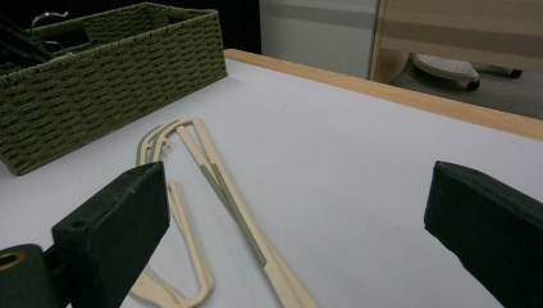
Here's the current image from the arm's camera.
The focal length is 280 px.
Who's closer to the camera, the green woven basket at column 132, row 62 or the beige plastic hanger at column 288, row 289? the beige plastic hanger
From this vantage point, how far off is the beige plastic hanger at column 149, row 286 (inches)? 9.1in
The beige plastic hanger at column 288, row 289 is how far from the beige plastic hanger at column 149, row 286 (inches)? 4.6in
